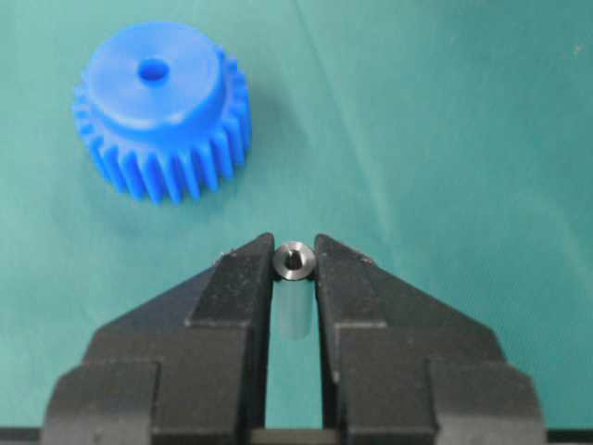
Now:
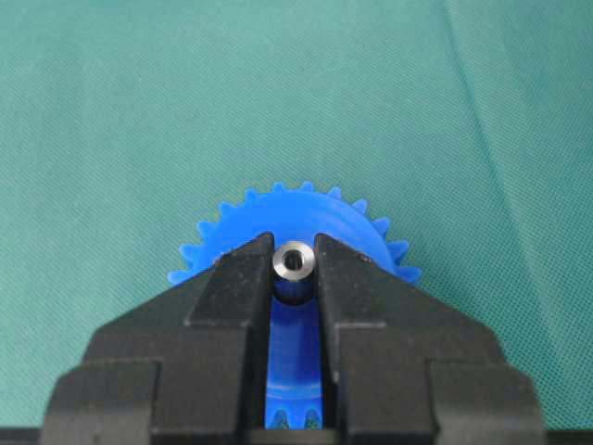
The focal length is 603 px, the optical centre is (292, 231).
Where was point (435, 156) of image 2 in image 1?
[269, 35]
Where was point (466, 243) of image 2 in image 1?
[290, 83]
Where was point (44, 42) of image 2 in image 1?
out of view
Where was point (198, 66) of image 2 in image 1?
out of view
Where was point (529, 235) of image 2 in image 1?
[334, 74]
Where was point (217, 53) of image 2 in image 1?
out of view
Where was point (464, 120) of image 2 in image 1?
[289, 13]
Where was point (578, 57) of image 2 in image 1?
out of view
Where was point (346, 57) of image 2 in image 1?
out of view
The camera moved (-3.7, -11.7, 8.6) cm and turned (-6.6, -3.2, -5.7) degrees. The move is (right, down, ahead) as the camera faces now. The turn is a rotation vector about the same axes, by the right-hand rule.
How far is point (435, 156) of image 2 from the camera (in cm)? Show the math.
Match in image 1: (269, 35)
Lens distortion: small
With the camera's turn undone = (269, 35) rotated by (6.6, 3.2, 5.7) degrees = (326, -45)
Shift in y = -45 - 156 = -201 px
Pixels from centre = -45 - 231 = -276 px
Depth = (focal length * move down - pixels from centre * move ahead) / shift = (603 * (-11.7) - (-276) * 8.6) / (-201) = (-7055.1 - (-2373.6)) / (-201) = -4681.5 / (-201) = 23.3 cm
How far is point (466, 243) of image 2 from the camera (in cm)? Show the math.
Match in image 1: (290, 83)
Lens distortion: small
With the camera's turn undone = (290, 83) rotated by (6.6, 3.2, 5.7) degrees = (343, 9)
Shift in y = 9 - 243 = -234 px
Pixels from centre = 9 - 231 = -222 px
Depth = (focal length * move down - pixels from centre * move ahead) / shift = (603 * (-11.7) - (-222) * 8.6) / (-234) = (-7055.1 - (-1909.2)) / (-234) = -5145.9 / (-234) = 22.0 cm
